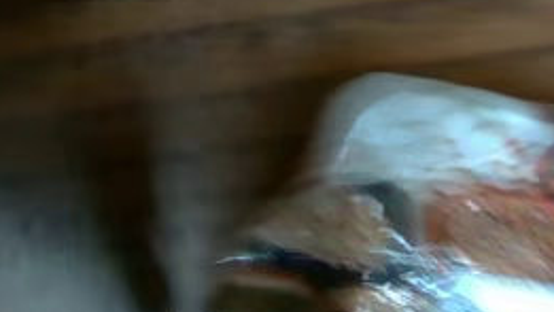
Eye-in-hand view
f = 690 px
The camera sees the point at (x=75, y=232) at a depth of 3.3 inches.
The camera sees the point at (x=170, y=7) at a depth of 2.6 inches.
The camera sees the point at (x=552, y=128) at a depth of 3.4 inches.
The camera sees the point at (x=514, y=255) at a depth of 3.6 inches.
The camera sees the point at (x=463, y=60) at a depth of 3.2 inches.
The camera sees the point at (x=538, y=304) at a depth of 3.7 inches.
